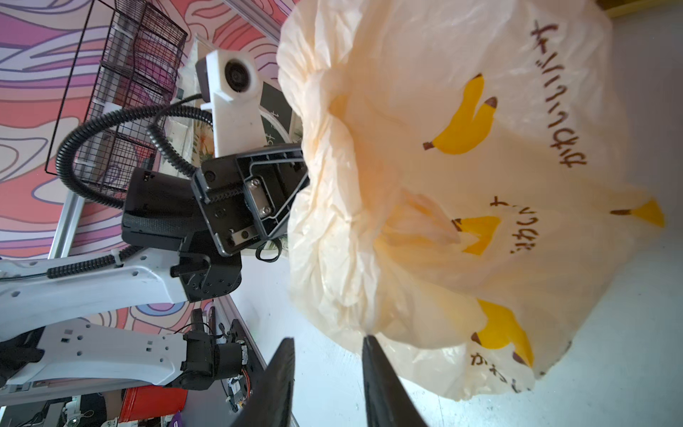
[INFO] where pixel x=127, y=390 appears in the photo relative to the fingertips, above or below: below
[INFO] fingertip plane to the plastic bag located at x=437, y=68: 0.07 m
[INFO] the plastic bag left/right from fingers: 0.06 m to the right
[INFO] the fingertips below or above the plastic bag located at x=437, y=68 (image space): below
